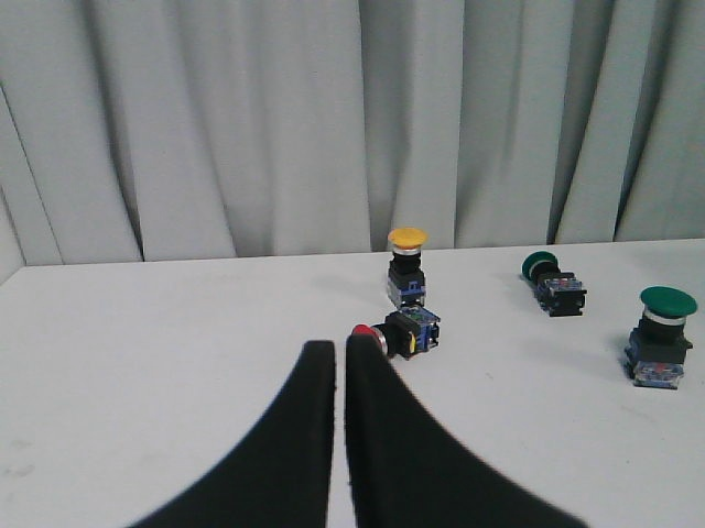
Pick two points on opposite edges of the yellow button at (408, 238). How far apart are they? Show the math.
True span ≈ 3.8 cm
Edge pixels: (388, 238), (426, 238)
Span in the image = 426 - 388 = 38 px
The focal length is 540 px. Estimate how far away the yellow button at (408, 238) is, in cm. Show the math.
Distance = focal length * true span / span in the image = 540 * 3.8 / 38 = 54.0 cm
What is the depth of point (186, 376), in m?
0.473
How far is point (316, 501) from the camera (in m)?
0.071
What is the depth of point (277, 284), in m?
0.617
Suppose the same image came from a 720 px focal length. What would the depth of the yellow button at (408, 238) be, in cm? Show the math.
Distance = focal length * true span / span in the image = 720 * 3.8 / 38 = 72.0 cm
